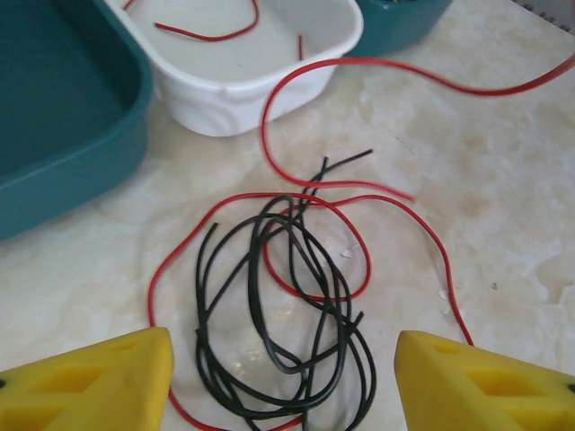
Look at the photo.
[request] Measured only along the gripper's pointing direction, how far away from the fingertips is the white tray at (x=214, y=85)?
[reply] ~0.145 m
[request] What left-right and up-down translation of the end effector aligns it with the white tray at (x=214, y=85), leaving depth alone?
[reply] 0.040 m left; 0.052 m up
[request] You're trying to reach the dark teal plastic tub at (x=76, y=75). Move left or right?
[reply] left
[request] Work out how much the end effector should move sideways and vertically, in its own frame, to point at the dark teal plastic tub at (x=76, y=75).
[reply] 0.156 m left; 0.053 m up
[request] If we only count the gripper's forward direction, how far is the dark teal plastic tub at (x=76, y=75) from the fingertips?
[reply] ~0.212 m
